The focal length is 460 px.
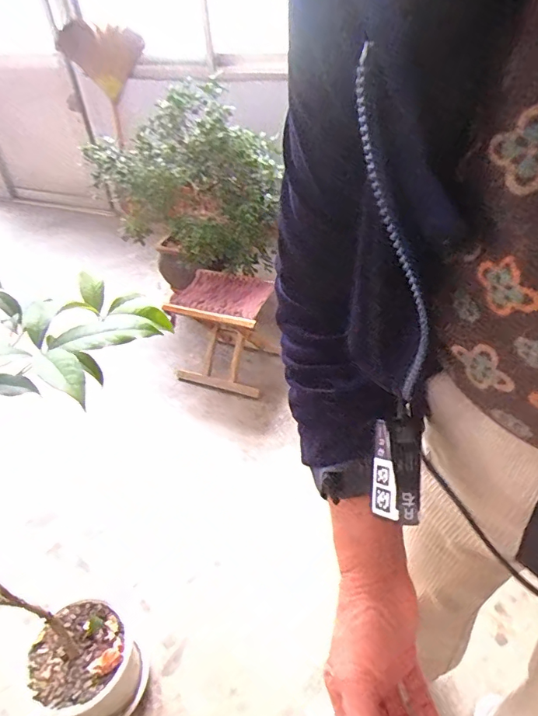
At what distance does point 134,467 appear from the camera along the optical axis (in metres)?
1.310

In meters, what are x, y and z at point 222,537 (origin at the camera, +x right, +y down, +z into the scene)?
(-0.118, 0.458, 1.177)

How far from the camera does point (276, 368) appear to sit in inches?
62.16

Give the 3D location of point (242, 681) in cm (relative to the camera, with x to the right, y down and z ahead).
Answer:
(-5.2, 64.4, 91.5)

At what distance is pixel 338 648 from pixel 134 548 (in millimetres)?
949

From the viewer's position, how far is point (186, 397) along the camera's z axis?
150.8 cm

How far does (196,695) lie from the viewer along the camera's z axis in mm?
896

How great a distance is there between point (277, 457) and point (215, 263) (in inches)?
26.44

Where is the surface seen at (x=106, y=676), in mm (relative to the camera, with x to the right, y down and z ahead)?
(-280, 547, 790)

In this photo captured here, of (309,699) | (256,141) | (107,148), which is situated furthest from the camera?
(256,141)

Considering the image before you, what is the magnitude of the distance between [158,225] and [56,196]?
1273 millimetres

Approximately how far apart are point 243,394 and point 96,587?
68.7 cm

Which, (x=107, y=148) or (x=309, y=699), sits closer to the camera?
(x=309, y=699)

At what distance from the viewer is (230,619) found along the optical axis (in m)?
1.016

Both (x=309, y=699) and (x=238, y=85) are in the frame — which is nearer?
(x=309, y=699)

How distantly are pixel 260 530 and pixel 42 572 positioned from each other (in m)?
0.517

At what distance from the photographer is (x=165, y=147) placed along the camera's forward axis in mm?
1498

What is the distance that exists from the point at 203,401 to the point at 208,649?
72.1cm

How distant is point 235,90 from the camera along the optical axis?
1507 millimetres

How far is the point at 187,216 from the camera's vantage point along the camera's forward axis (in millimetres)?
1785

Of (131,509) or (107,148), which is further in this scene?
(107,148)

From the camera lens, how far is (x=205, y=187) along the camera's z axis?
5.283 feet

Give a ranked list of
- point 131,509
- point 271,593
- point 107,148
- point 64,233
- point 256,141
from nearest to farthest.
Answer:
point 271,593 → point 131,509 → point 107,148 → point 256,141 → point 64,233
